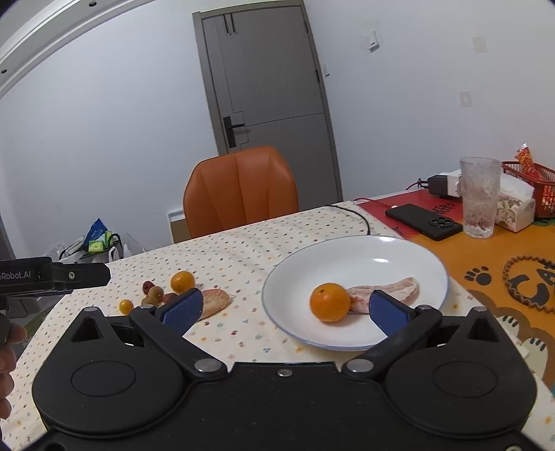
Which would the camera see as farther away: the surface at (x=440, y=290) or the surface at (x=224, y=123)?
surface at (x=224, y=123)

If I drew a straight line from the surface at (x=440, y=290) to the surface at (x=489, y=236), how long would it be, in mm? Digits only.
233

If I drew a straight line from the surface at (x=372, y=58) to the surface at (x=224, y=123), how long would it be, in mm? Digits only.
1152

